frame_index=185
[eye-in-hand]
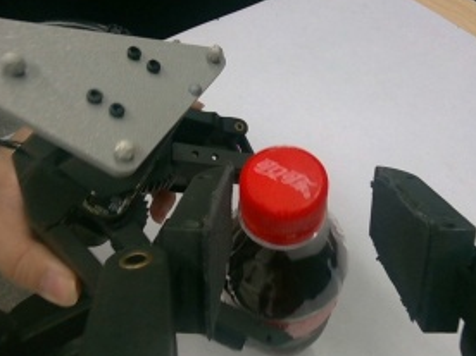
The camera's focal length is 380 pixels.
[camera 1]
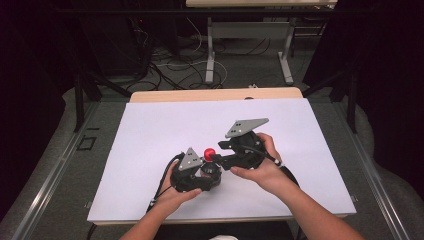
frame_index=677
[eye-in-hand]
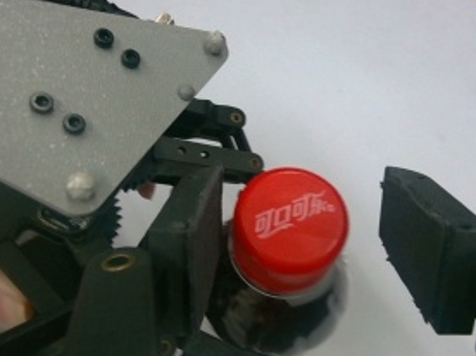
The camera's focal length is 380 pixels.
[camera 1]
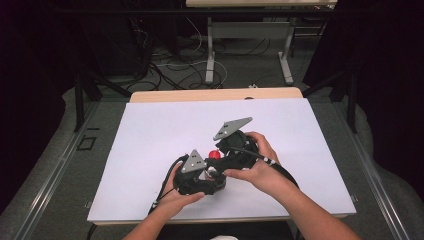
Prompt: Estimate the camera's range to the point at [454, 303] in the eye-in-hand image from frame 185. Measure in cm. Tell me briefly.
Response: About 7.2 centimeters.

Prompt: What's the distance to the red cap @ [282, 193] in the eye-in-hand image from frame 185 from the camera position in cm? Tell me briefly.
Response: Close to 12.2 centimeters.

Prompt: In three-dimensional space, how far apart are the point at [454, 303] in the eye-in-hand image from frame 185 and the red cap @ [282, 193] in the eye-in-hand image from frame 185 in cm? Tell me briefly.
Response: Estimated: 6.1 centimeters.

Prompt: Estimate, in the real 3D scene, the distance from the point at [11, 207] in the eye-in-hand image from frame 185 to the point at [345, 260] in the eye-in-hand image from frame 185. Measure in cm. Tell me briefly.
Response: Close to 14.4 centimeters.

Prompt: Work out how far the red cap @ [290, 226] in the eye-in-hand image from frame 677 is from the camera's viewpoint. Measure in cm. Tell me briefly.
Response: 8.5 centimeters.

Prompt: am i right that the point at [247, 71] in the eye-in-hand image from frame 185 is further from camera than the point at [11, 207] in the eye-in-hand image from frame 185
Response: yes

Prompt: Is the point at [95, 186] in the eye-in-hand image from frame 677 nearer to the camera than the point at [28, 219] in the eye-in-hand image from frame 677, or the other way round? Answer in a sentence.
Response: The point at [95, 186] in the eye-in-hand image from frame 677 is nearer.

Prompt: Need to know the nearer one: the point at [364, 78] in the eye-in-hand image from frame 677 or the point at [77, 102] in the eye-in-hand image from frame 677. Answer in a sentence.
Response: The closer one is the point at [77, 102] in the eye-in-hand image from frame 677.

